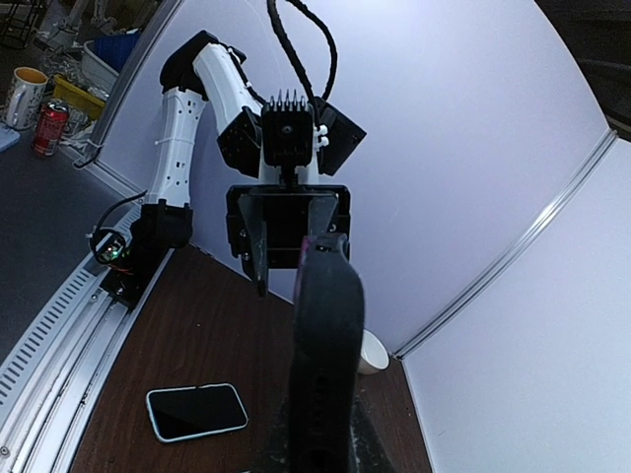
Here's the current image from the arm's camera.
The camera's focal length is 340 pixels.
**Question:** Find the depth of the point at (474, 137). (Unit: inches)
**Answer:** 26.9 inches.

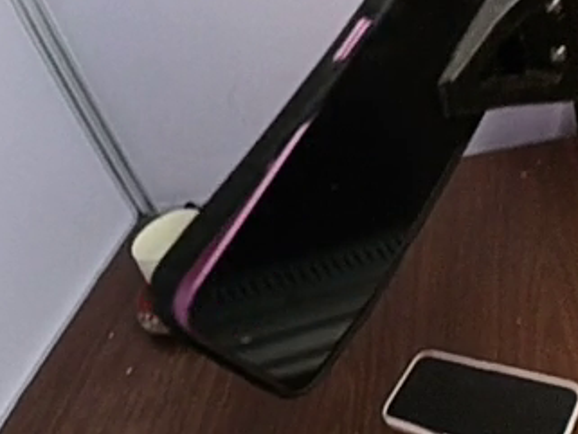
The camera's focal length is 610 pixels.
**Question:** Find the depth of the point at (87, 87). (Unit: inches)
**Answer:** 36.4 inches.

